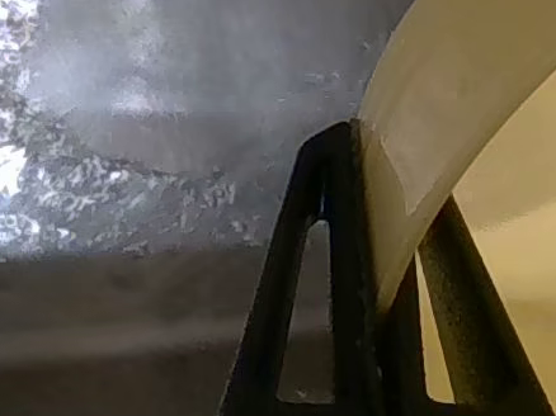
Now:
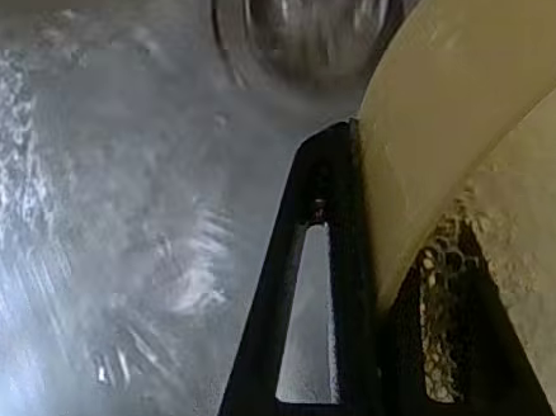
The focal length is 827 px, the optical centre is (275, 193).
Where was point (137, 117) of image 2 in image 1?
out of view
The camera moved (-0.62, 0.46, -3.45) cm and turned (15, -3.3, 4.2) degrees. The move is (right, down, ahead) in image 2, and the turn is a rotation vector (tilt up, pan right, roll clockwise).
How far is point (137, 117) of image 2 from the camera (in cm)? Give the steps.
Same point in image 1: out of view, so can't triangulate
Estimated depth ≈ 39.2 cm
